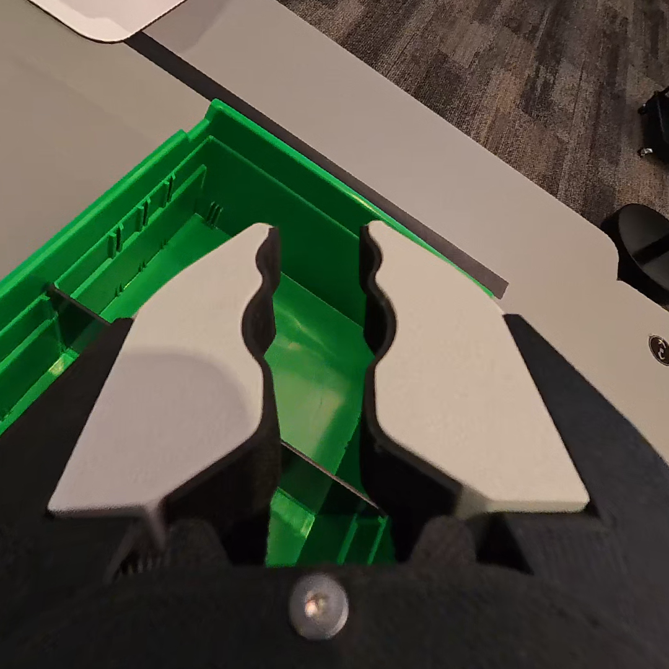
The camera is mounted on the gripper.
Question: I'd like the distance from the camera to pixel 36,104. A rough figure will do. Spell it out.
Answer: Thirty-four centimetres

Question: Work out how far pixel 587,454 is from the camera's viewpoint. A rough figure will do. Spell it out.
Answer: Seven centimetres

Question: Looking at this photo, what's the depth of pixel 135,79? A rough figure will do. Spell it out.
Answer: Thirty-eight centimetres

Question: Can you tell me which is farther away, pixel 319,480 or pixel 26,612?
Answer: Pixel 319,480

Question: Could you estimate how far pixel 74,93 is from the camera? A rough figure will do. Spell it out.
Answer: Thirty-six centimetres

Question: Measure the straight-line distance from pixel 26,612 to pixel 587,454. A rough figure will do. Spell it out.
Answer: Seven centimetres

